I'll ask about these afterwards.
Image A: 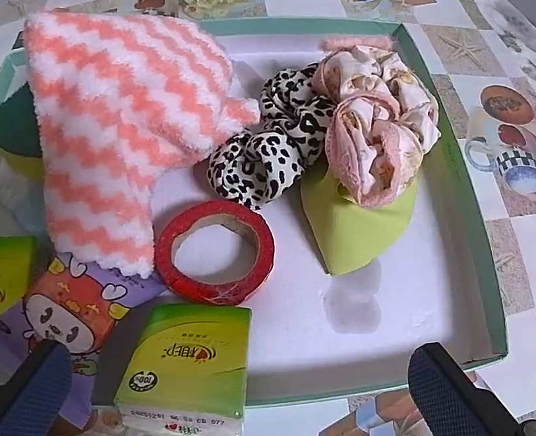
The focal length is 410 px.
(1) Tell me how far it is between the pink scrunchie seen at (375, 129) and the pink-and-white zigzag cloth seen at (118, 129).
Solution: ~11.3 cm.
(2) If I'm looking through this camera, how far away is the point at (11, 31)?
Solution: ~29.0 cm.
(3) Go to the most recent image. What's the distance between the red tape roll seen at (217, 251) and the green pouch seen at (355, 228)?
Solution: ~7.4 cm.
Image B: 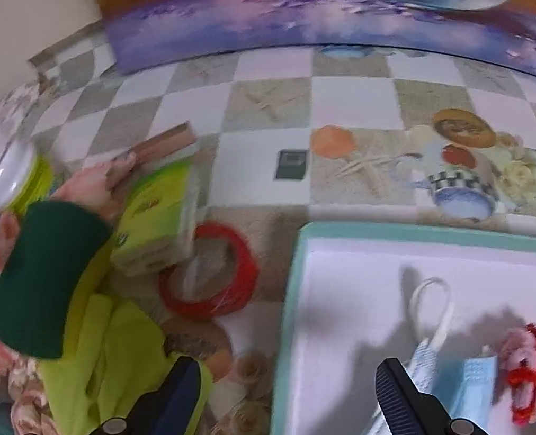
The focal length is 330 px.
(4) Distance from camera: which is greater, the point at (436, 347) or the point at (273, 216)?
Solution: The point at (273, 216).
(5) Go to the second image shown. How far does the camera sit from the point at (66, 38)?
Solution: ~31.8 cm.
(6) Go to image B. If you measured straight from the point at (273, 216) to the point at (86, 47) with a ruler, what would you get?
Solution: ~35.8 cm.
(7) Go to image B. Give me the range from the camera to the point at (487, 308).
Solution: ~14.8 cm.
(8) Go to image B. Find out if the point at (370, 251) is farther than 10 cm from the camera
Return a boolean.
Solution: True
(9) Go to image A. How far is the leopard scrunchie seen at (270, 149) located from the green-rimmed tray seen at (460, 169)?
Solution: ~11.3 cm.
